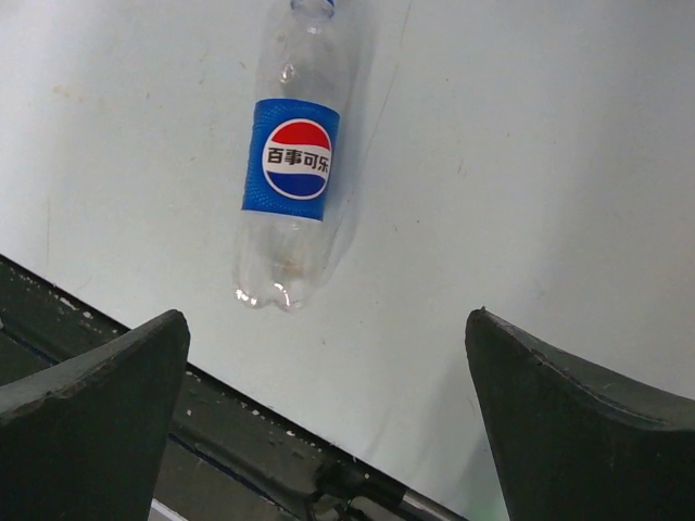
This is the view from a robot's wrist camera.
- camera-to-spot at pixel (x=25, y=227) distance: 42.0 centimeters.
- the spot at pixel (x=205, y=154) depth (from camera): 37.6 centimeters.
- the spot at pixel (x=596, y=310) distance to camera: 32.0 centimeters.
